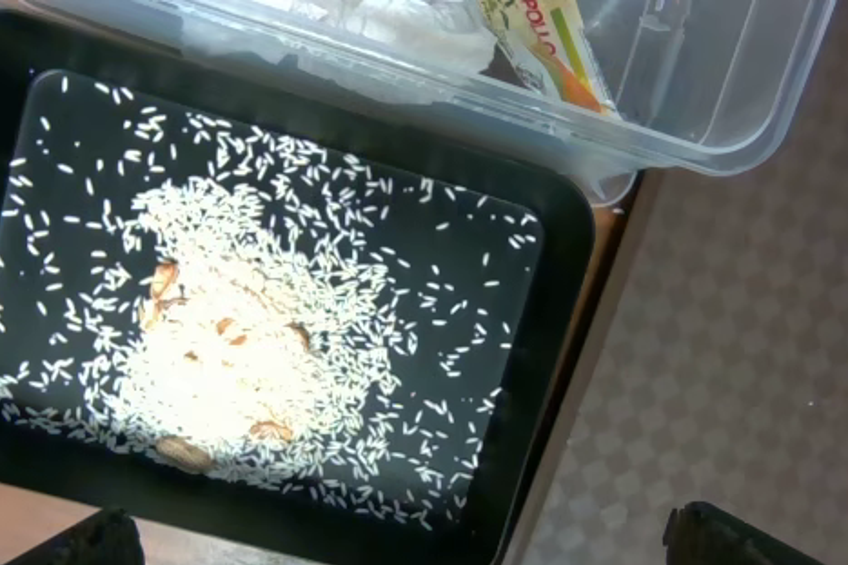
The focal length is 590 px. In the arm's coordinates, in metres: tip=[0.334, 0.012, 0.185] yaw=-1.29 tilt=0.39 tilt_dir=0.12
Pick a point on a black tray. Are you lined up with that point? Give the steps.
Black tray: pixel (6, 46)
Where the gripper would land: (371, 368)
Offset right in the picture: about -0.154 m
Offset up in the picture: about 0.138 m
Picture right, in the arm's axes = (cos(yaw), sin(yaw)) = (cos(-1.29), sin(-1.29)) = (0.277, -0.961)
Picture up, in the arm's axes = (-sin(yaw), cos(yaw)) = (0.961, 0.277)
Move = offset right * picture right + offset up * picture up = -0.154 * (0.277, -0.961) + 0.138 * (0.961, 0.277) = (0.090, 0.186) m
New position = tip + move = (0.334, 0.012) + (0.090, 0.186) = (0.424, 0.198) m
Length of the move = sqrt(0.090^2 + 0.186^2) = 0.207 m
Lined up (within 0.02 m)? 0.207 >= 0.02, so no
